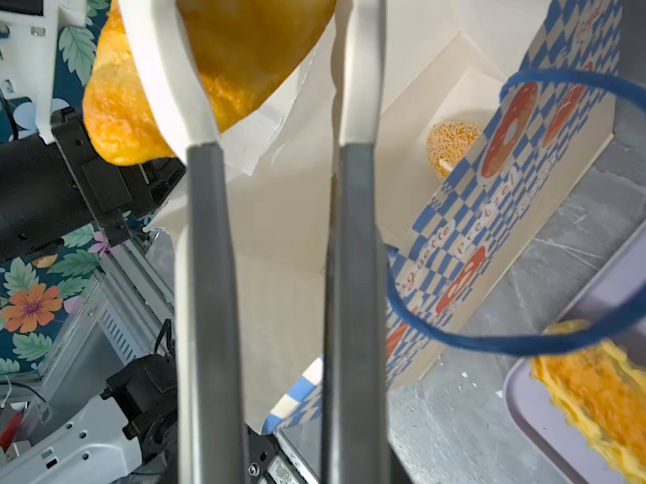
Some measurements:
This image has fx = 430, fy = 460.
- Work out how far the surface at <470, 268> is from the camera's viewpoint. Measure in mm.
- It's roughly 286 millimetres from the lens.
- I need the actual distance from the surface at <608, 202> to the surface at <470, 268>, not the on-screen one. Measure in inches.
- It comes to 8.0 inches.
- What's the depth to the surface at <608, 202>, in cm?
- I'd say 40.4 centimetres.
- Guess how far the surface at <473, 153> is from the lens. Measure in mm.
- Estimated at 187 millimetres.
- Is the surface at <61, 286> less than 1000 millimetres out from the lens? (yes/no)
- yes
